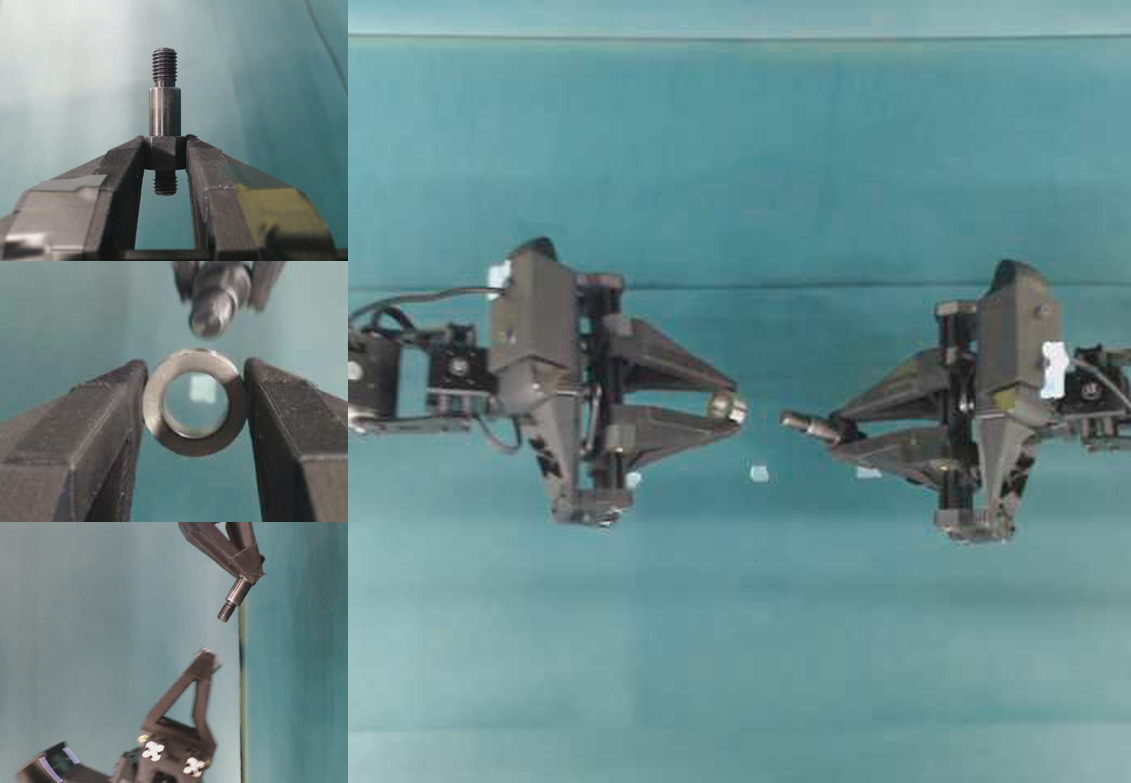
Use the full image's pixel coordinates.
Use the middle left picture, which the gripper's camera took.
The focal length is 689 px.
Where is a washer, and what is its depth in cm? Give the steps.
Location: (194, 444)
Edge pixels: (194, 349), (194, 456)
Span in the image = 456 − 349 = 107 px
Physical span ≈ 2.5 cm
Depth = focal length × physical span ÷ span in the image = 689 × 2.5 ÷ 107 = 16.1 cm
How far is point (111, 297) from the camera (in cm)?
35.9
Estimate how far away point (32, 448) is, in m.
0.091
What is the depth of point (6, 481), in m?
0.080
